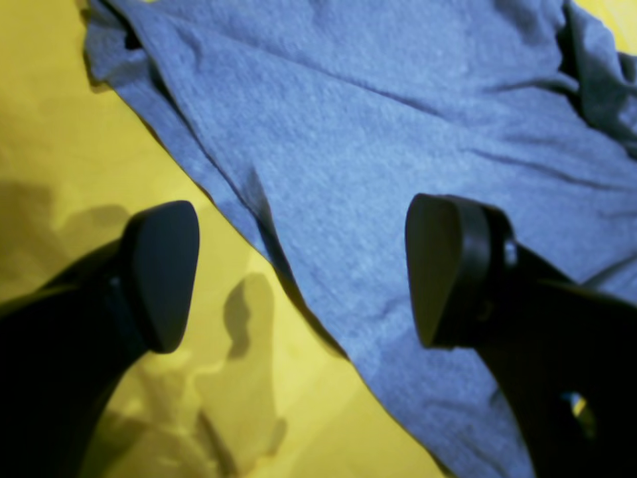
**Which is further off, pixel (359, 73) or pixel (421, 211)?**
pixel (359, 73)

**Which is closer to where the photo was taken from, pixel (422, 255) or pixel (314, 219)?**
pixel (422, 255)

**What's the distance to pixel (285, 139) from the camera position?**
8.1 inches

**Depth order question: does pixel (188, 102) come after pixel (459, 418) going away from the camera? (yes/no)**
no

